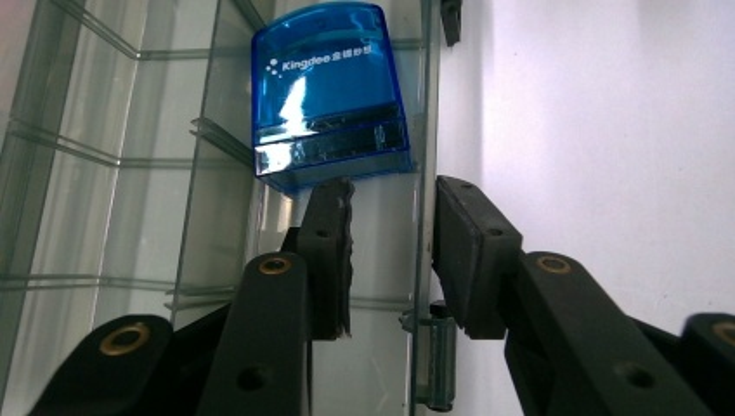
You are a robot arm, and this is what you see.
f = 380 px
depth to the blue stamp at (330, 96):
120 millimeters
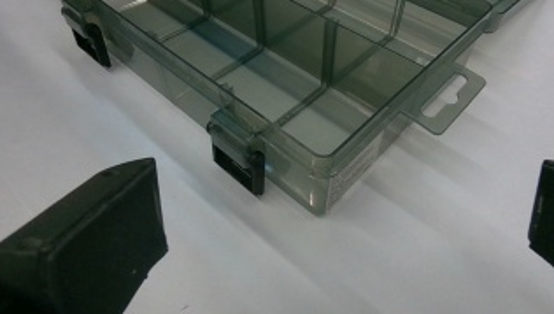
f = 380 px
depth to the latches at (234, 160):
151 millimeters
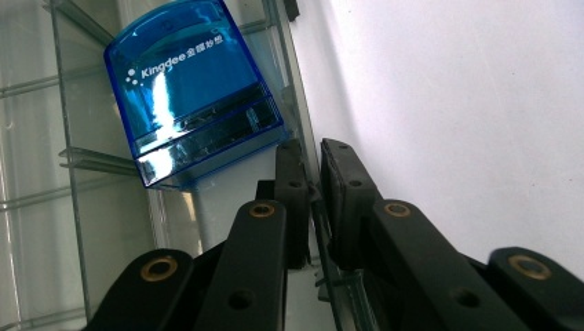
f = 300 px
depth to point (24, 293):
120 millimeters
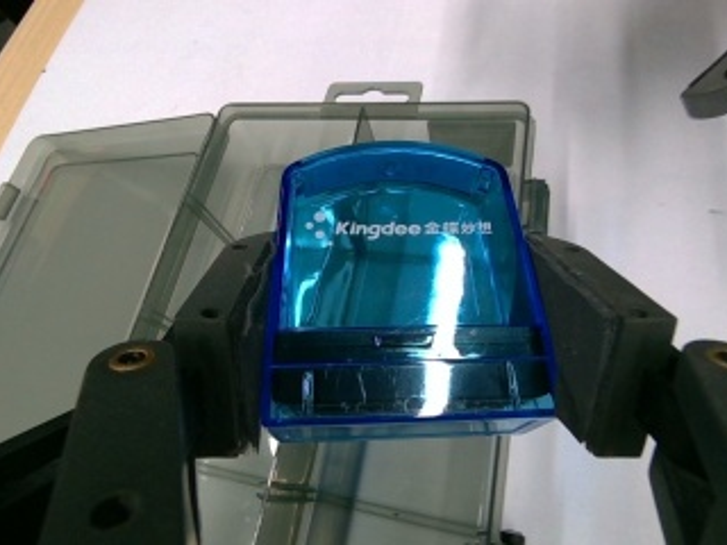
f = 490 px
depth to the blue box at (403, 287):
92 millimeters
